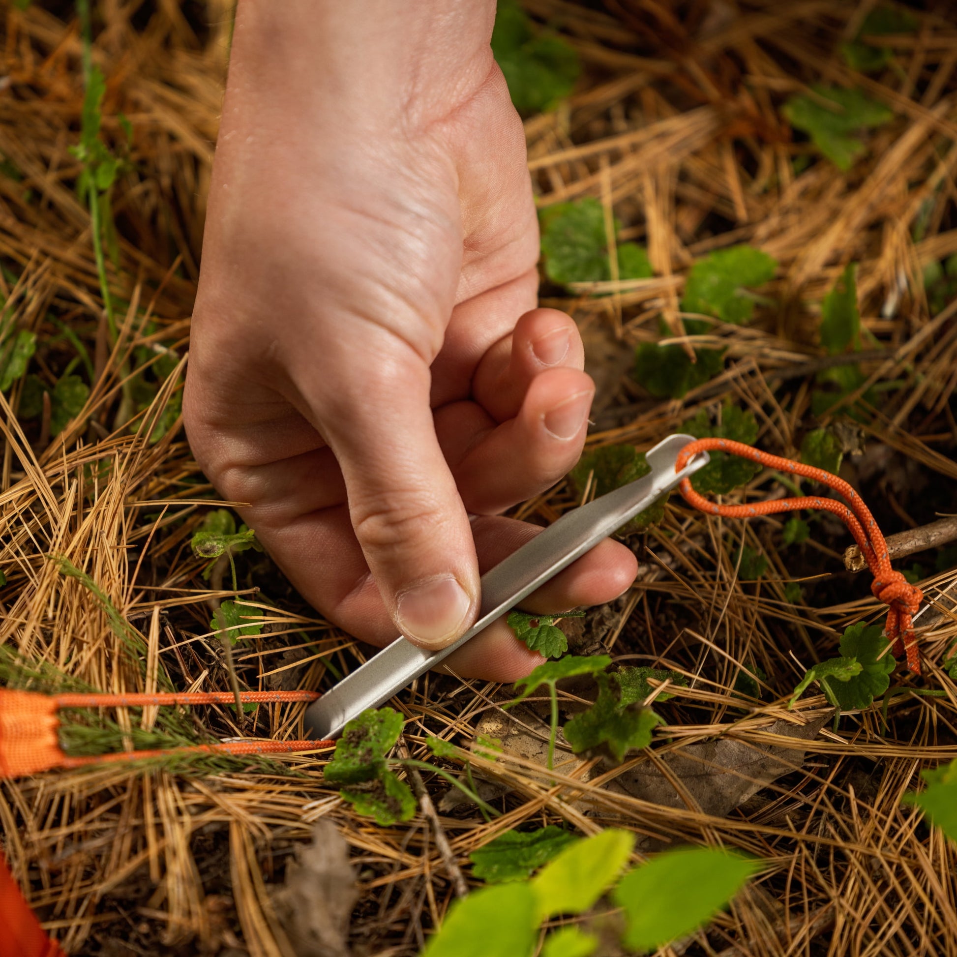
What would a ruler say the green leaf at pixel (x=836, y=121) is, lengthwise? Roughly is fine. Tell me briefly.
3 cm.
What size is the cord knot along its longest edge? Roughly is fine. Tell me briefly.
Somewhere around 2 cm.
The small stick at pixel (x=435, y=827) or the orange guyline cord at pixel (x=851, y=517), farther from camera? Tell me briefly.
The orange guyline cord lies farther out.
Let's figure out how wide the green leaf at pixel (x=836, y=121) is. Roughly is fine. Tell me briefly.
Maybe 2 cm.
